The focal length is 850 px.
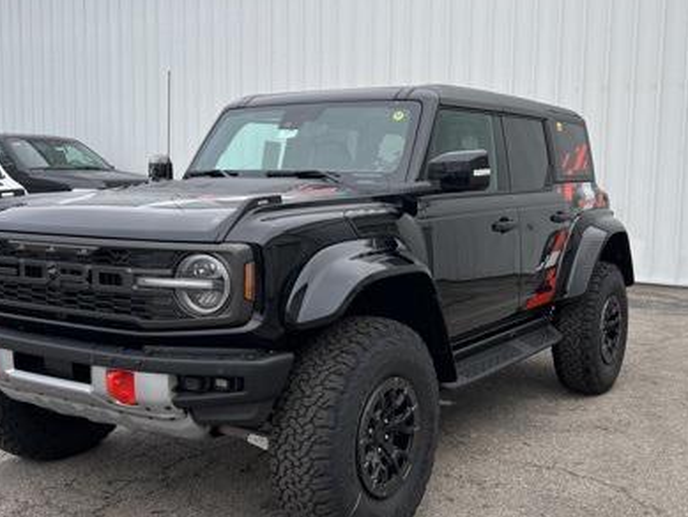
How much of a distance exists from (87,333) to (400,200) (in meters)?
1.37

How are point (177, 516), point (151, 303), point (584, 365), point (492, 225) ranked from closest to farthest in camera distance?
point (151, 303)
point (177, 516)
point (492, 225)
point (584, 365)

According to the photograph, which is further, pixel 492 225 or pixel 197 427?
pixel 492 225

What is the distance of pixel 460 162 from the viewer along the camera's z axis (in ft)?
11.5

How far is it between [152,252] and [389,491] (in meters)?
1.23

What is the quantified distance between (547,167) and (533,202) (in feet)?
1.53

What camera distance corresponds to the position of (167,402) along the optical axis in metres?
2.79

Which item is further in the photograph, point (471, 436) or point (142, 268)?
point (471, 436)

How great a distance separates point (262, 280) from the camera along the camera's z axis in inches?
111

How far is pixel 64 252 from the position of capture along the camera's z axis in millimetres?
3051

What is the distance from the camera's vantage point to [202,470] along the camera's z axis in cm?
396

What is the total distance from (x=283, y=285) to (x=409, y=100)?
155 centimetres

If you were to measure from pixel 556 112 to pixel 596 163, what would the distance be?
4.84m

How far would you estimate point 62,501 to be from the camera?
361 cm

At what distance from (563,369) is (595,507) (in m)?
1.67

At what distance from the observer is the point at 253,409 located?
2826mm

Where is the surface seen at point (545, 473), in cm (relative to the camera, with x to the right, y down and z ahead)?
(94, 100, 397)

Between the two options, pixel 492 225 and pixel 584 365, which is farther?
pixel 584 365

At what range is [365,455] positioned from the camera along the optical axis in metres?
3.06

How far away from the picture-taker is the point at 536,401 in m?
5.21

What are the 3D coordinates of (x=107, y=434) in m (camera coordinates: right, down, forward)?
(-1.19, 0.89, 4.31)

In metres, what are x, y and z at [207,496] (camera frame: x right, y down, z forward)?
(-0.58, 1.02, 3.66)

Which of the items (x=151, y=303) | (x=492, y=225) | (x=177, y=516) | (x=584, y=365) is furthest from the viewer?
(x=584, y=365)
